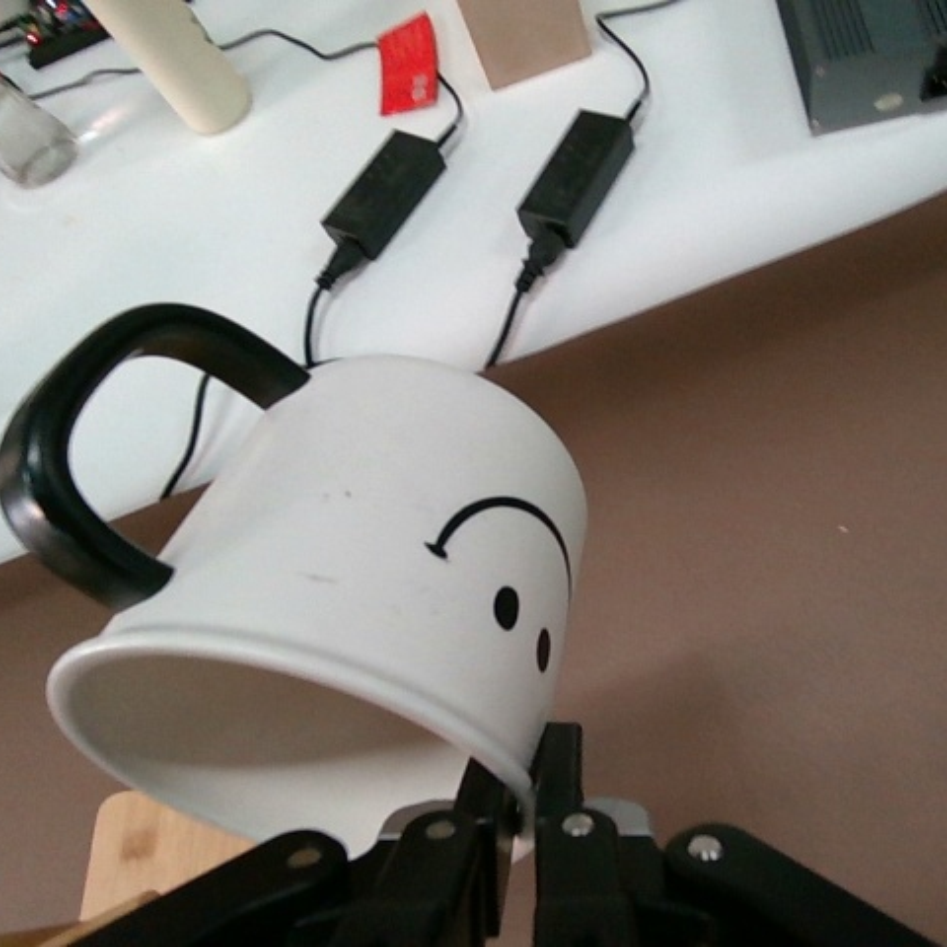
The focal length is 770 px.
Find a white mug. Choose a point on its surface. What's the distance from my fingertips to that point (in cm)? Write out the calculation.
Where the fingertips would meet: pixel (530, 771), depth: about 16.4 cm
White mug: pixel (342, 632), depth: about 12.0 cm
Ahead = object depth - fingertip depth = 12.0 - 16.4 = -4.4 cm
Right of the fingertips: about -2.7 cm
Down from the fingertips: about -3.9 cm
Straight-line distance = sqrt(ahead^2 + right^2 + down^2) = sqrt((-4.4)^2 + (-2.7)^2 + (-3.9)^2) = 6.5 cm
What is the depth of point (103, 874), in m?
0.314
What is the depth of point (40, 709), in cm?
50.8
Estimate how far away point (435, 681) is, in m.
0.124
